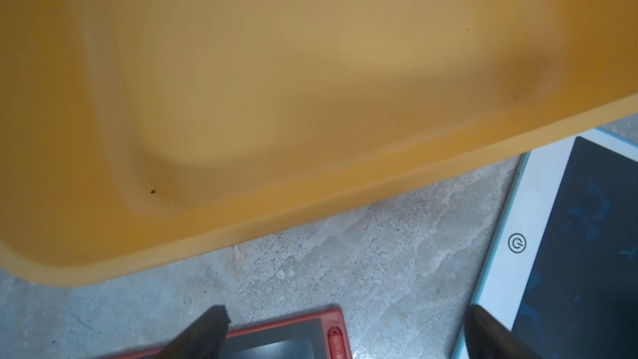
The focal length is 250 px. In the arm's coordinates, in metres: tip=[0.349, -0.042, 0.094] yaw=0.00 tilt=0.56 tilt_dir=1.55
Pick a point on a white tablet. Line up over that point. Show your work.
White tablet: pixel (592, 277)
Spot straight below the gripper: (346, 261)
Error right in the picture ~ 0.169 m
Error up in the picture ~ -0.010 m
Picture right, in the arm's axes = (cos(yaw), sin(yaw)) = (cos(0.00), sin(0.00)) = (1.000, 0.000)
Picture up, in the arm's axes = (-sin(yaw), cos(yaw)) = (0.000, 1.000)
Move = error right * picture right + error up * picture up = 0.169 * (1.000, 0.000) + (-0.010) * (0.000, 1.000) = (0.169, -0.010) m
Target = tip + move = (0.349, -0.042) + (0.169, -0.010) = (0.518, -0.052) m
Length of the move = sqrt(0.169**2 + (-0.010)**2) = 0.169 m
Lined up before the move (within 0.02 m)? 0.169 >= 0.02, so no
